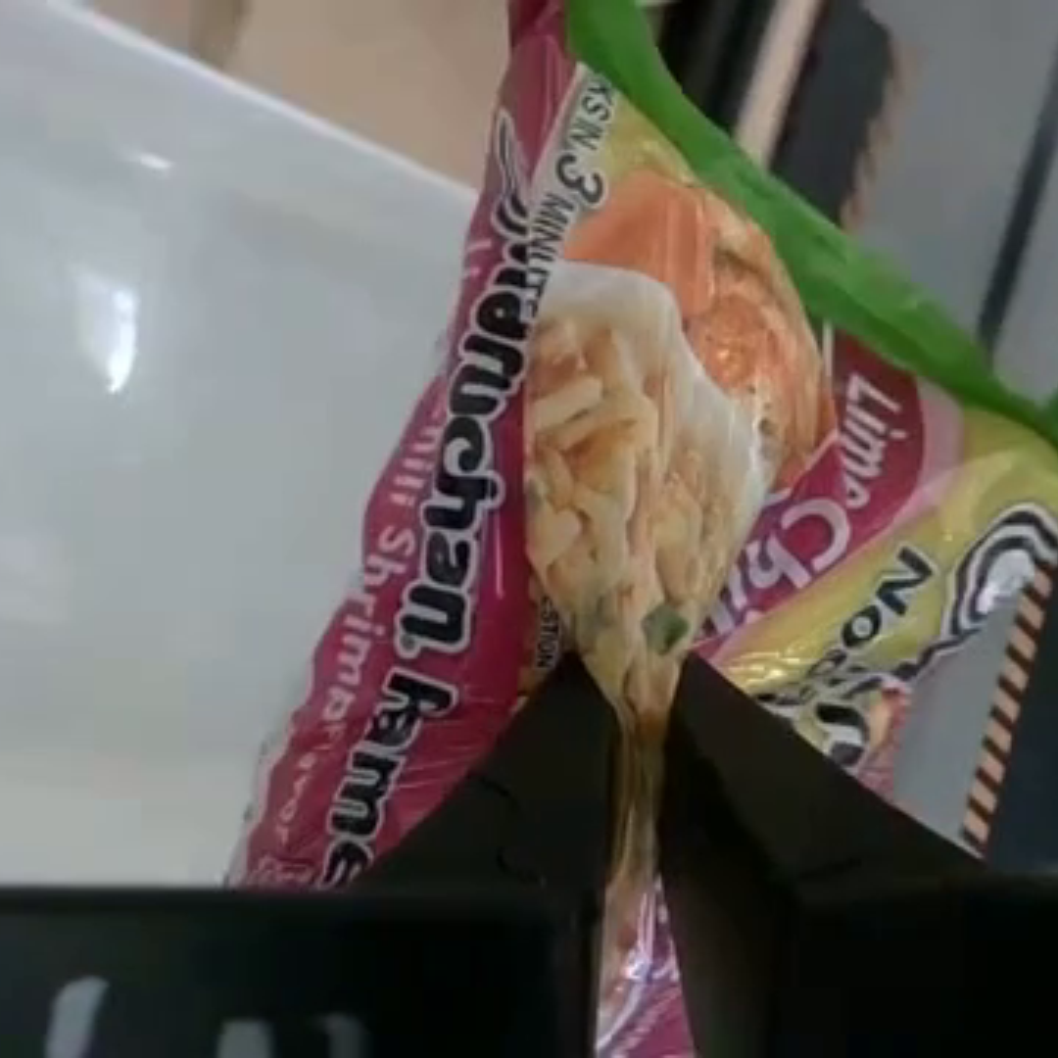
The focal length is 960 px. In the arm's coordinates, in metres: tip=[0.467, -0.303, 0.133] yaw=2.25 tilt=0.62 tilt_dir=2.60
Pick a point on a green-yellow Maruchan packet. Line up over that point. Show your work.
Green-yellow Maruchan packet: pixel (650, 442)
Spot straight below the gripper: (276, 545)
Gap right in the image ≈ -0.008 m, after correcting for the viewing angle (in raw pixels, the point is right of the landing spot)
Gap up in the image ≈ 0.030 m
Image right, in the arm's axes = (cos(yaw), sin(yaw)) = (cos(2.25), sin(2.25)) = (-0.628, 0.778)
Image up, in the arm's axes = (-sin(yaw), cos(yaw)) = (-0.778, -0.628)
Move = gap right × image right + gap up × image up = -0.008 × (-0.628, 0.778) + 0.030 × (-0.778, -0.628) = (-0.018, -0.025) m
Goal = tip + move = (0.467, -0.303) + (-0.018, -0.025) = (0.449, -0.328) m
Distance to move = √((-0.018)² + (-0.025)²) = 0.031 m
Lined up before moving (within 0.02 m)? 0.031 ≥ 0.02, so no
